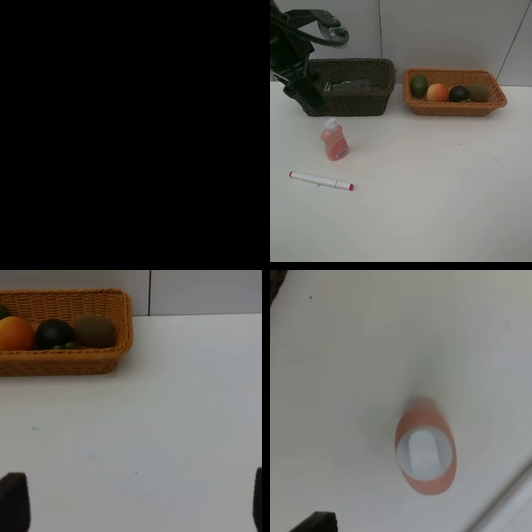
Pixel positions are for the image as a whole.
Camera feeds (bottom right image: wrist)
From the end effector fingertips to the pink bottle at (426, 447) it is 0.06 meters.
